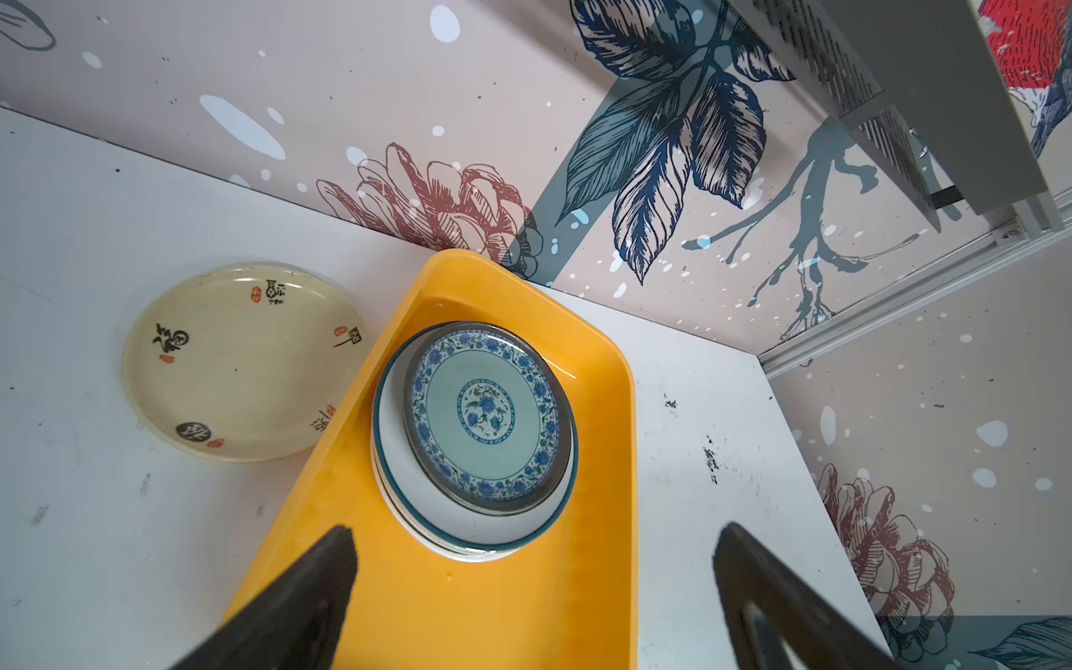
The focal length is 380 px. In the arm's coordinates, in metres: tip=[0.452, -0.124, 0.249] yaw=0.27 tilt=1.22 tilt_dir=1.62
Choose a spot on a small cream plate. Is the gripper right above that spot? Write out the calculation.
Small cream plate: pixel (243, 362)
Going straight down, the gripper lands at: (344, 616)
Error right in the image ≈ -0.115 m
Error up in the image ≈ 0.142 m
Image right, in the arm's axes = (cos(yaw), sin(yaw)) = (cos(0.27), sin(0.27)) = (0.964, 0.267)
Image up, in the arm's axes = (-sin(yaw), cos(yaw)) = (-0.267, 0.964)
Move = error right × image right + error up × image up = -0.115 × (0.964, 0.267) + 0.142 × (-0.267, 0.964) = (-0.149, 0.106) m
Target = tip + move = (0.452, -0.124) + (-0.149, 0.106) = (0.303, -0.018) m
Length of the move = √((-0.149)² + 0.106²) = 0.183 m
Lined up (within 0.02 m)? 0.183 ≥ 0.02, so no
